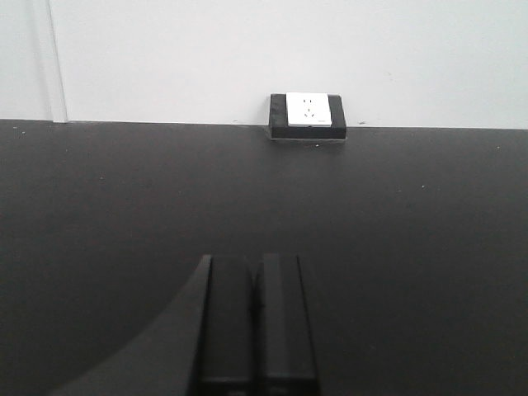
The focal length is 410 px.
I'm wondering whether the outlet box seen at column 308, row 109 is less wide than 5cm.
no

